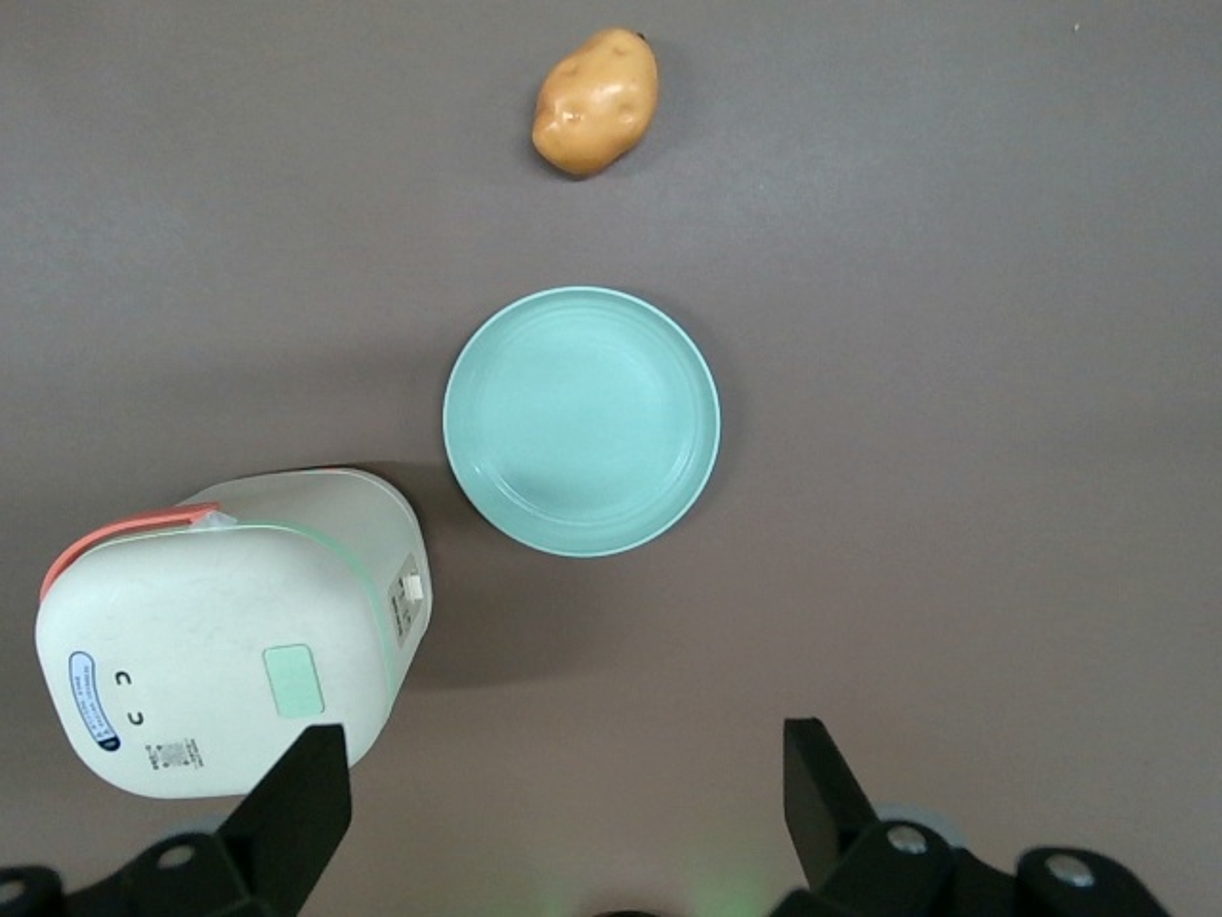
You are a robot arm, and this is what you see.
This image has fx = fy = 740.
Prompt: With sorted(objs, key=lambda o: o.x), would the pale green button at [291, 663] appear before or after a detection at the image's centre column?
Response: before

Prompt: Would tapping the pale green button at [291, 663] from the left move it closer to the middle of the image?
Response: yes

